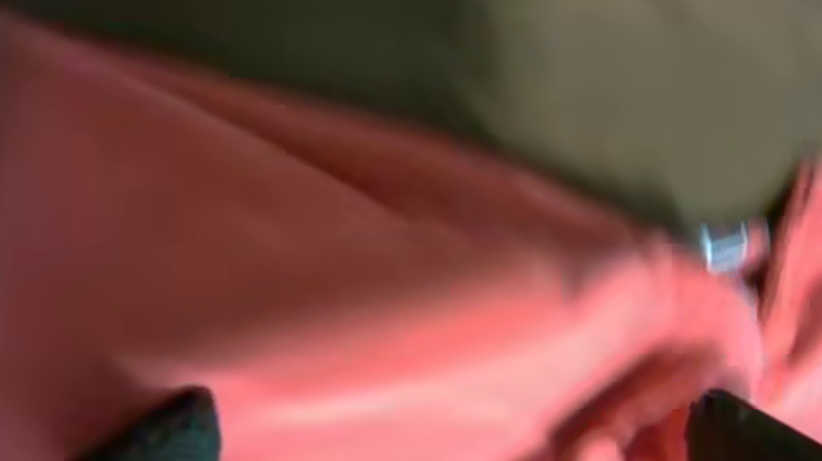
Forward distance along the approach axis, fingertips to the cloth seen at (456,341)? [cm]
Around 3.5 centimeters to go.
